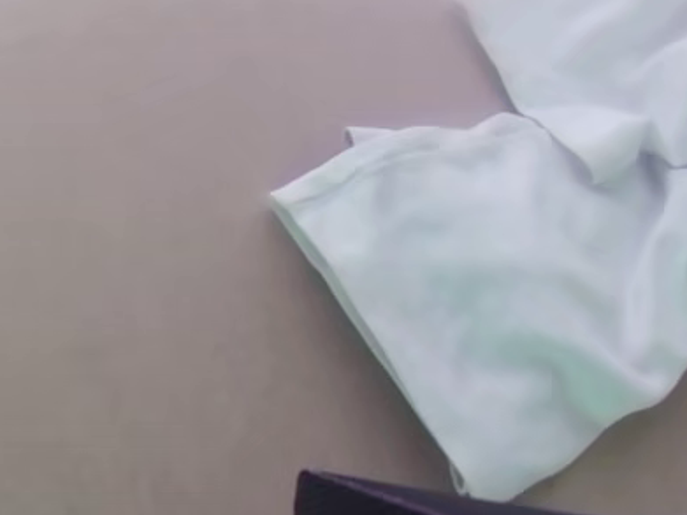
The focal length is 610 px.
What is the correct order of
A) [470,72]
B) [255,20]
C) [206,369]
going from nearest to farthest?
[206,369] < [255,20] < [470,72]

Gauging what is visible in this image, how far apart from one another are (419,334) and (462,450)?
53mm

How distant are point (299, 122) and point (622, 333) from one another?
0.211 m

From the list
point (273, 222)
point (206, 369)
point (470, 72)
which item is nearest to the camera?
point (206, 369)

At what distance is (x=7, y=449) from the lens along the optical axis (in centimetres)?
18.7

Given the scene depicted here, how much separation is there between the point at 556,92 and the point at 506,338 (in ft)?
0.740

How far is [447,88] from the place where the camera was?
0.370 m

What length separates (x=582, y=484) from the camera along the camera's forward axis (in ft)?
0.962

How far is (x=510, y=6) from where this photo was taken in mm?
461

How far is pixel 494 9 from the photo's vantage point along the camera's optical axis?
44.7 cm

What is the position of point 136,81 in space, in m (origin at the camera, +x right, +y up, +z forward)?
(-0.097, 0.089, 0.279)

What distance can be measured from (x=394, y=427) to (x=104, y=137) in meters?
0.183

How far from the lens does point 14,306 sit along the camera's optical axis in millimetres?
209

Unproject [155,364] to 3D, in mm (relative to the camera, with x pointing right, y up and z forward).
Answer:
(-72, -42, 224)

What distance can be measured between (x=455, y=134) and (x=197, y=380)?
19.3 centimetres

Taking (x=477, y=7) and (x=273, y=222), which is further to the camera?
(x=477, y=7)

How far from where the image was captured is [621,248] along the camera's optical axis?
1.157 ft

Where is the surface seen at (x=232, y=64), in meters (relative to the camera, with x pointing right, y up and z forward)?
(-0.053, 0.103, 0.308)

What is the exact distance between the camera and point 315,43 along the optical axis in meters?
0.340

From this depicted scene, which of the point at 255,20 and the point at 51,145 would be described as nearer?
the point at 51,145

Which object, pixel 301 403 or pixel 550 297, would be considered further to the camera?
pixel 550 297

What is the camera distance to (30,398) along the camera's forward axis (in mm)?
198

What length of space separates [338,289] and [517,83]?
23.7cm
